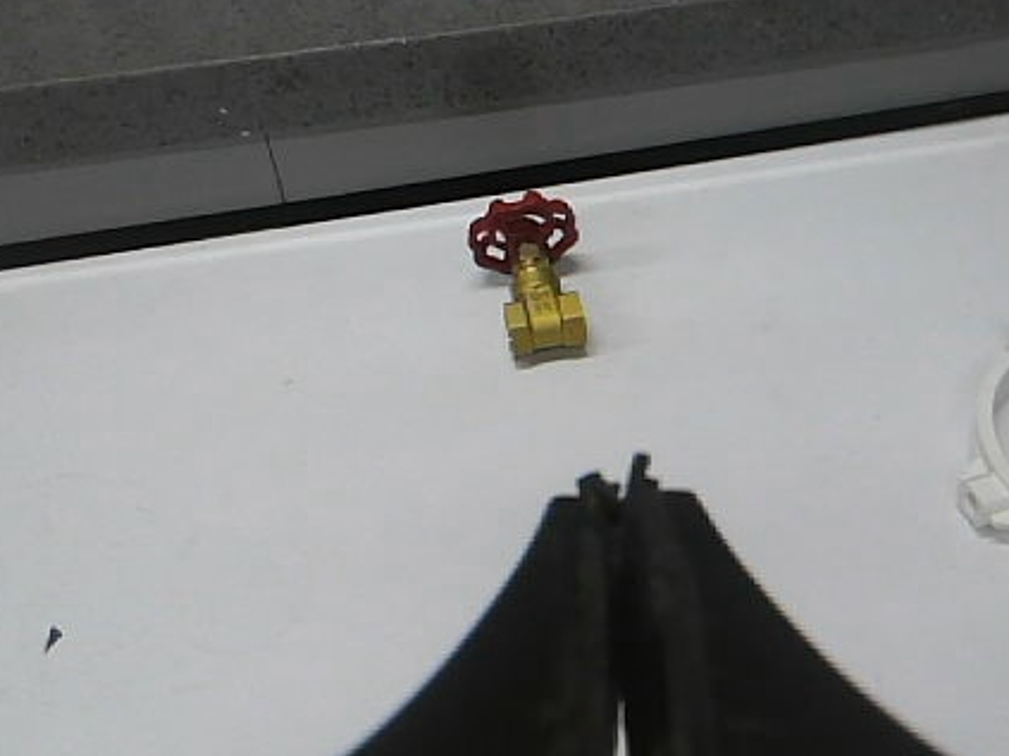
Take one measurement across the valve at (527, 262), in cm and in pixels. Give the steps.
Real span ≈ 7.1 cm
Edges: (517, 200), (541, 349)
Apparent span = sqrt((541 - 517)^2 + (349 - 200)^2) = 151 px
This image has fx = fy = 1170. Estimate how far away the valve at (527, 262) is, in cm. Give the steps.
Depth = focal length * real span / apparent span = 1170 * 7.1 / 151 = 55.0 cm
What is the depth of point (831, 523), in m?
0.445
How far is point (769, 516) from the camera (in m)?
0.448
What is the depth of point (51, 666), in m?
0.411
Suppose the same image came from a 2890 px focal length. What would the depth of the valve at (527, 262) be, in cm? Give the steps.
Depth = focal length * real span / apparent span = 2890 * 7.1 / 151 = 135.9 cm
